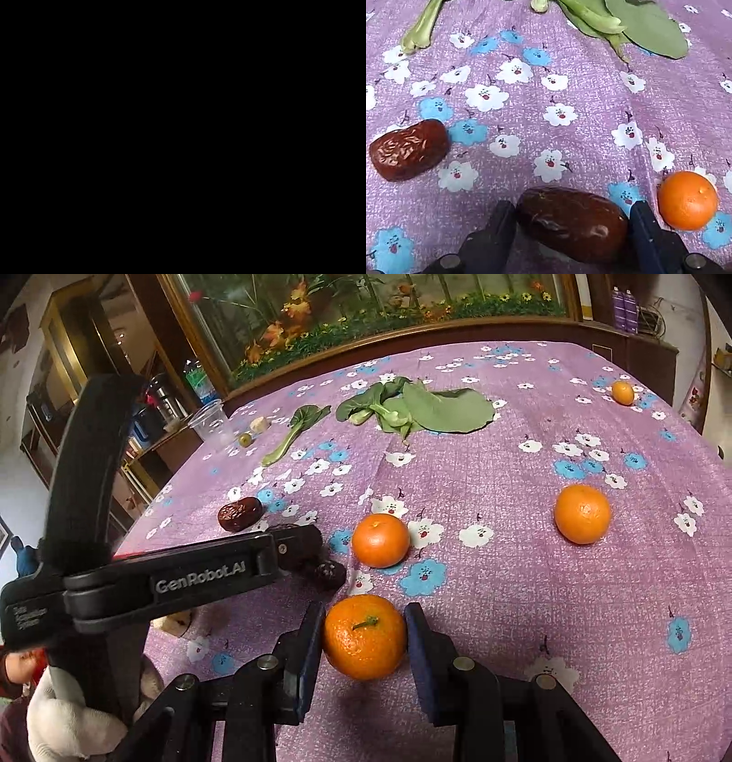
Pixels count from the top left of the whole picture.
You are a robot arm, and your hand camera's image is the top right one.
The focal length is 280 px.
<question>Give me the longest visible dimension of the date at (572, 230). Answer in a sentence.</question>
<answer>The estimated length of the date at (572, 230) is 4.8 cm.</answer>
